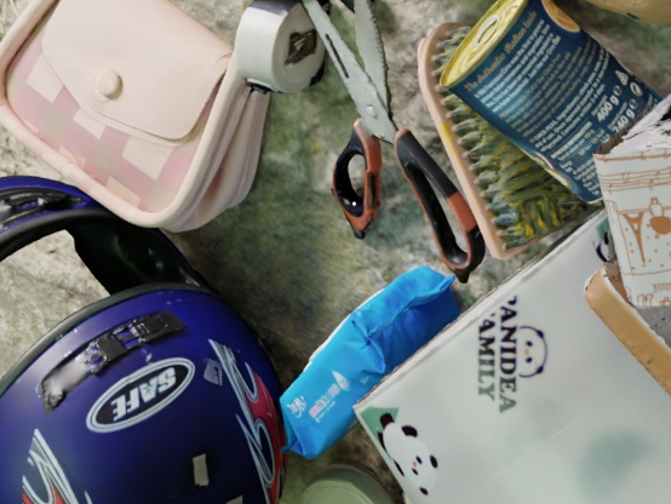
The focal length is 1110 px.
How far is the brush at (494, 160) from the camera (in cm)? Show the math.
Opposite edges: (421, 39), (548, 235)
Actual span across the line of sight ≈ 14.3 cm
Apparent span = √((548 − 421)² + (235 − 39)²) = 234 px
Distance from the camera = focal length × actual span / apparent span = 1110 × 14.3 / 234 = 67.8 cm
